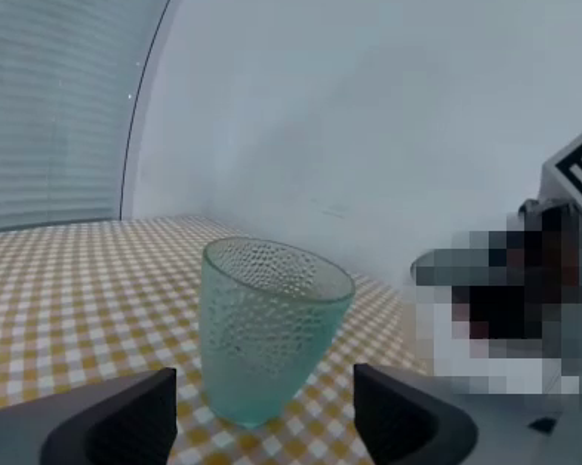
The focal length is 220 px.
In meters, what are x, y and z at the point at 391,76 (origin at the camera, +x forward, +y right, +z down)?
(0.467, 0.240, -0.369)

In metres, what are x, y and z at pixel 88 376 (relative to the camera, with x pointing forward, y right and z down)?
(0.088, -0.125, 0.088)

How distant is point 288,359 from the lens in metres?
0.082

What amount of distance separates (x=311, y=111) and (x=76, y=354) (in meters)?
0.635

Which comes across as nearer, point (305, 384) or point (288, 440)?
point (288, 440)

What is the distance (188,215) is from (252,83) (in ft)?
1.416

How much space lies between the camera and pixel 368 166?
515 millimetres

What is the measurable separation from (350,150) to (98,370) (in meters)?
0.583

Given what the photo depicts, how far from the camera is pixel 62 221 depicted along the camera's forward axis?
313 mm

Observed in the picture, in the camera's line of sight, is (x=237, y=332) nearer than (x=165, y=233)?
Yes

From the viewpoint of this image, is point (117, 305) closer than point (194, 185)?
Yes

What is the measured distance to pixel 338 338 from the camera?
22.0cm

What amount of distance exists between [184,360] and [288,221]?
0.486m

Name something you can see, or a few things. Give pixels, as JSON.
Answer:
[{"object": "pale green dimpled glass cup", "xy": [268, 329]}]

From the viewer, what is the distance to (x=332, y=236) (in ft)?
1.834

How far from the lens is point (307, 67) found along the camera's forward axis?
0.544m

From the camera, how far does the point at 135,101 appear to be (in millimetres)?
380

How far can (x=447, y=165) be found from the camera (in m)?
0.443
